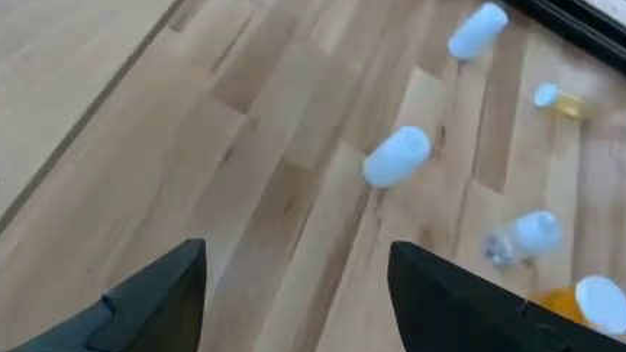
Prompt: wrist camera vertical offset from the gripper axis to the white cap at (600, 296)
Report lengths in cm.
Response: Looks like 15.7 centimeters down.

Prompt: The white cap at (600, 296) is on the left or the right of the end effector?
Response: I'm going with right.

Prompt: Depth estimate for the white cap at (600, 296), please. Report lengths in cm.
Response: I'd estimate 37.1 centimeters.

